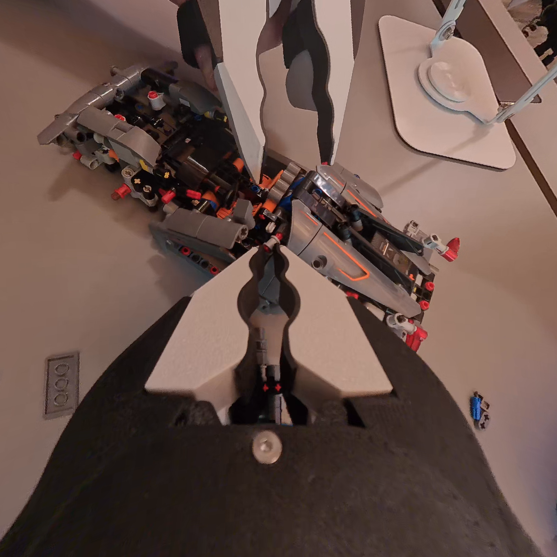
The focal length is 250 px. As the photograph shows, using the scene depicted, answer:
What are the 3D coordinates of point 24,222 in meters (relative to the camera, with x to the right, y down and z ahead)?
(-0.168, -0.037, 0.160)

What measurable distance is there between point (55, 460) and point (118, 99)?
0.684 feet

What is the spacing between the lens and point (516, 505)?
196mm

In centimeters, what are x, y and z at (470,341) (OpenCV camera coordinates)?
(16.7, 5.5, 22.8)

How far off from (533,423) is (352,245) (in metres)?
0.226

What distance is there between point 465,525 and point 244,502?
0.036 meters

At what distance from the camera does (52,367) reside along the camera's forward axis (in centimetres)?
14.4

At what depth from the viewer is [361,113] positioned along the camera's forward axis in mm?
275

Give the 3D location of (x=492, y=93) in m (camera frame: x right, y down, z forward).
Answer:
(0.288, -0.250, 0.346)

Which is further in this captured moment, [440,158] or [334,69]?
[440,158]

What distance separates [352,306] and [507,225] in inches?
11.93

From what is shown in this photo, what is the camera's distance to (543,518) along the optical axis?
0.653ft

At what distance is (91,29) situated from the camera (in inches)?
8.44

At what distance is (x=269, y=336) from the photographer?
0.601 ft

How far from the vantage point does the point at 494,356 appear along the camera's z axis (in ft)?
0.754

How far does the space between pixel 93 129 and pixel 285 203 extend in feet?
0.406

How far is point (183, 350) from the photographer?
7.3 cm

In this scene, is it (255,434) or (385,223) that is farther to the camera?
(385,223)

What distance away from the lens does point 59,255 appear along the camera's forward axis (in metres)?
0.161

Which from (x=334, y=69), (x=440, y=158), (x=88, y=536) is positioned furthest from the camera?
(x=440, y=158)

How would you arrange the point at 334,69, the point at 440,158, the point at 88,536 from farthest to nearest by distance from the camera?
the point at 440,158
the point at 334,69
the point at 88,536

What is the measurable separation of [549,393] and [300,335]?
289mm
